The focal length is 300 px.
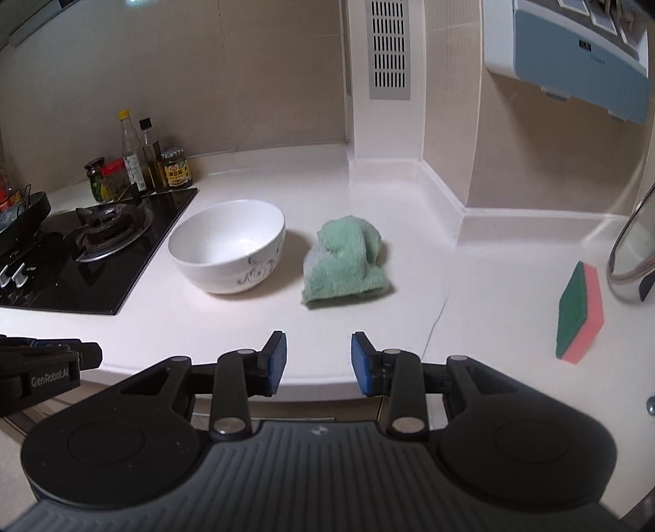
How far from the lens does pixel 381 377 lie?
94 millimetres

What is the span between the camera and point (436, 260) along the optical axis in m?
0.421

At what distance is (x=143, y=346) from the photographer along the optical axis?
1.053 ft

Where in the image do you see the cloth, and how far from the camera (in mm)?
(348, 262), 367 mm

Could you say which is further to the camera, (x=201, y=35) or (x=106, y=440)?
(x=201, y=35)

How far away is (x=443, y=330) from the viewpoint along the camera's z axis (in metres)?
0.324

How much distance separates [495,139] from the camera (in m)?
0.345

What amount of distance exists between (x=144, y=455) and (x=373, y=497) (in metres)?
0.042

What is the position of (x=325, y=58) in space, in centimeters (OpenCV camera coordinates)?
(1.3, -49.2, 59.0)

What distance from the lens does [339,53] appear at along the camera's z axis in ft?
1.917

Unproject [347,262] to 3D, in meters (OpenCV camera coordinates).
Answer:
(0.033, -0.005, 0.367)

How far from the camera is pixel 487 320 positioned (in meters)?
0.327

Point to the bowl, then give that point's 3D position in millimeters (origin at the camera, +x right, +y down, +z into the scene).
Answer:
[227, 245], at (-145, -35, 462)

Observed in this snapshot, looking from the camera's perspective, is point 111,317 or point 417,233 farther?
point 417,233

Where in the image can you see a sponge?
(579, 313)

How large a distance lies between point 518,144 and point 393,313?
31.0 cm

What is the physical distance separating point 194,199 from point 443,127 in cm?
53.1

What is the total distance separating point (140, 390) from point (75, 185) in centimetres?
105.3

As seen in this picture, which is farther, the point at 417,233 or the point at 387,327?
the point at 417,233

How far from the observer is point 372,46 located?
1.538 feet
